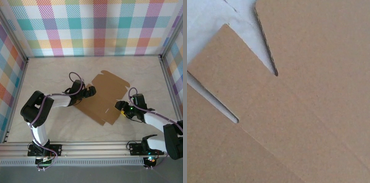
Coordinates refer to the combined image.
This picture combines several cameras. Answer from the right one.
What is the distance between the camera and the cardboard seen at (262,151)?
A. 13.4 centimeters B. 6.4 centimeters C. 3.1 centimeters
A
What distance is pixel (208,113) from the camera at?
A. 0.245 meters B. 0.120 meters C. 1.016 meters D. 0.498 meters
B
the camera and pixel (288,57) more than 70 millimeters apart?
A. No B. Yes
B
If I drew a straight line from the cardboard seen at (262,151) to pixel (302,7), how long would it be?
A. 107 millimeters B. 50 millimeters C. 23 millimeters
A
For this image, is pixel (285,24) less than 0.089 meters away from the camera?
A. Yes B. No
B
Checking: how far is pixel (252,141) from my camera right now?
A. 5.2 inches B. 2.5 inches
A
